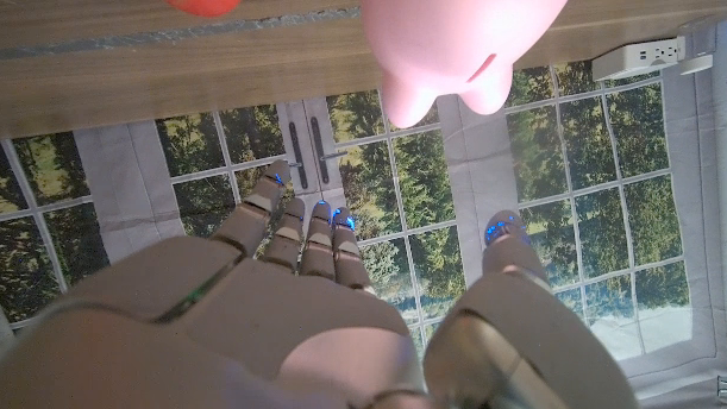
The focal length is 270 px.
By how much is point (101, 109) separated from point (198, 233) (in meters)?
0.235

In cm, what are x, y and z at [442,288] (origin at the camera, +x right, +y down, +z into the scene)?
(17.7, 17.6, 59.5)

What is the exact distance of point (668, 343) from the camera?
646 mm

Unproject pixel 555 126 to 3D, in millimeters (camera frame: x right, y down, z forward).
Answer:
(429, -160, 602)

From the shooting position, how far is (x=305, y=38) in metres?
0.322

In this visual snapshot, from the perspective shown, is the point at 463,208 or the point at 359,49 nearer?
the point at 359,49

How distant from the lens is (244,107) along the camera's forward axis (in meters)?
0.520

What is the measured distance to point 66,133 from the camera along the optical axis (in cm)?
50.7

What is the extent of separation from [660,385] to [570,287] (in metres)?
0.353

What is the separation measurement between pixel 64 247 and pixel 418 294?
0.719m

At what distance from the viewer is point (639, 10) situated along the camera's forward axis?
403mm

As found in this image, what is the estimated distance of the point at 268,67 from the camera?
14.75 inches

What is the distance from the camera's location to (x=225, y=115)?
528 mm

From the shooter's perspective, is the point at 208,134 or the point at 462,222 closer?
the point at 208,134

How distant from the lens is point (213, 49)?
0.312 m

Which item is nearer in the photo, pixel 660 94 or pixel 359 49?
pixel 359 49

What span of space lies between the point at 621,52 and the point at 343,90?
0.554m
